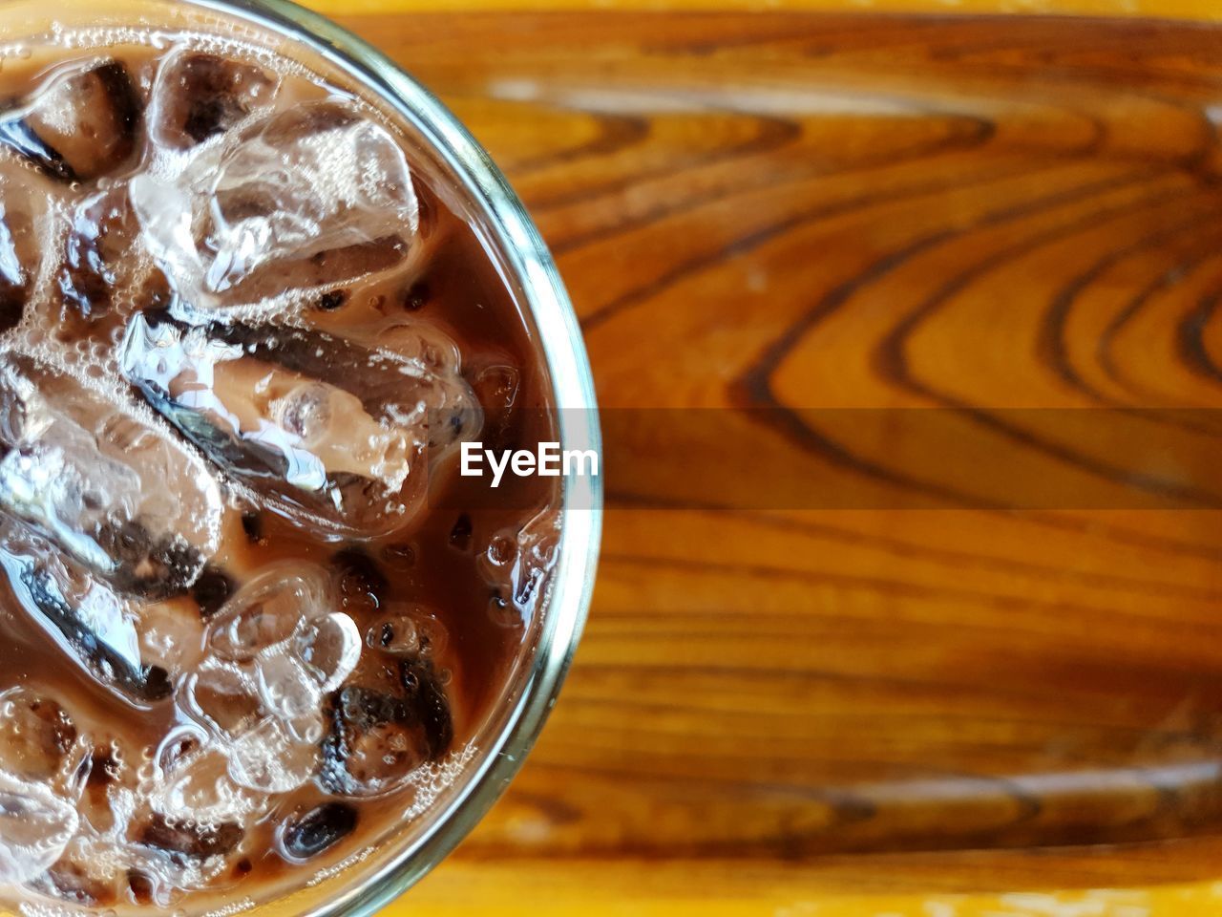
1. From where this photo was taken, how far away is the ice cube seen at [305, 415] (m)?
0.138
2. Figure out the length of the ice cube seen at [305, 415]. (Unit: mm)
29
